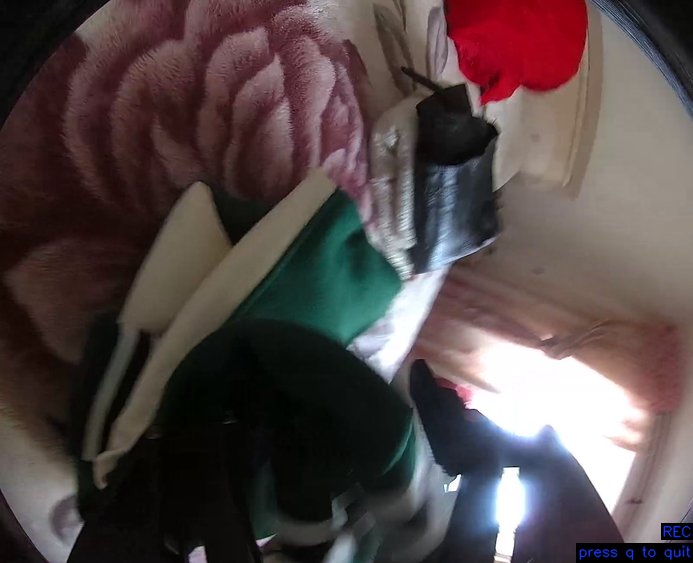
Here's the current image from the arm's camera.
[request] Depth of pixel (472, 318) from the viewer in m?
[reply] Roughly 1.59 m.
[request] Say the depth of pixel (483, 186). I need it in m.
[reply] Roughly 0.33 m.
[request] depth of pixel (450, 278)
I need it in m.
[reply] Roughly 1.77 m.
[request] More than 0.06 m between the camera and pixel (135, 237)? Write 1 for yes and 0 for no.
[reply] 1
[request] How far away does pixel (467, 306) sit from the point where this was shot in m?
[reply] Roughly 1.64 m.
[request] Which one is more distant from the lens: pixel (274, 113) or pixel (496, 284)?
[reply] Pixel (496, 284).
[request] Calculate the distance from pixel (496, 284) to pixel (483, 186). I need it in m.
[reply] Roughly 1.55 m.
